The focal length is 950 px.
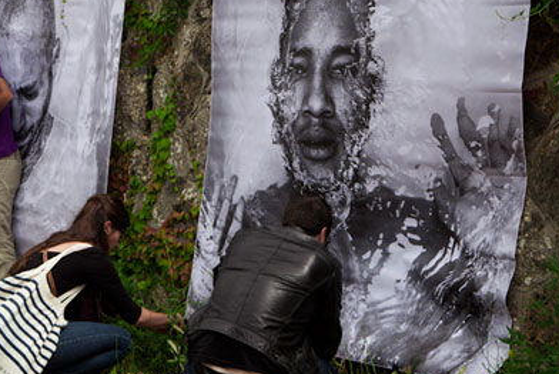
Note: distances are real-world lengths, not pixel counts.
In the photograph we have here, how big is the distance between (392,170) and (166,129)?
1.55 m

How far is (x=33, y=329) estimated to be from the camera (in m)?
4.36

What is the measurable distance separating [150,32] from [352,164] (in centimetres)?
165

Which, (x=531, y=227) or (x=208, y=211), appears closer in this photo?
(x=531, y=227)

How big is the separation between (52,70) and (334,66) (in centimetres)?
217

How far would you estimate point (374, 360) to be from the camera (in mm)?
4572

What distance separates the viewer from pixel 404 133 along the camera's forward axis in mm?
4503

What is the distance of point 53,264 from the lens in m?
4.41

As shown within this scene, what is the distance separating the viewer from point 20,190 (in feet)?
20.3

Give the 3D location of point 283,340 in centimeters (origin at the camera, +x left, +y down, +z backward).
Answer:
(-1, 62, -390)

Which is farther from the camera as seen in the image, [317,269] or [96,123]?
[96,123]

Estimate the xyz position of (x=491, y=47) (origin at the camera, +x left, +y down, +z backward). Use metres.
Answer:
(-0.90, -0.60, -4.16)

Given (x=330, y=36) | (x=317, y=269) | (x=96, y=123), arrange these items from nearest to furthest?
1. (x=317, y=269)
2. (x=330, y=36)
3. (x=96, y=123)

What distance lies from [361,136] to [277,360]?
129 centimetres

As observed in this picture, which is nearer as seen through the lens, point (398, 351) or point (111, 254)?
point (398, 351)

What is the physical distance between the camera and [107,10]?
5710mm

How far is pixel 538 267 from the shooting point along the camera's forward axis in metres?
4.19

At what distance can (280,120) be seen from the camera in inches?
194

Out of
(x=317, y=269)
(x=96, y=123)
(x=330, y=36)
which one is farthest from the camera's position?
(x=96, y=123)

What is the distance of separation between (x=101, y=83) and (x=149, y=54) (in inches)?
14.3

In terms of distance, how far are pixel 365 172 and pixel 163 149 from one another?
1397 millimetres

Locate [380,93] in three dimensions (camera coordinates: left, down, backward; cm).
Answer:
(-47, -44, -457)

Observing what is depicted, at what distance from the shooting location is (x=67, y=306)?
456cm
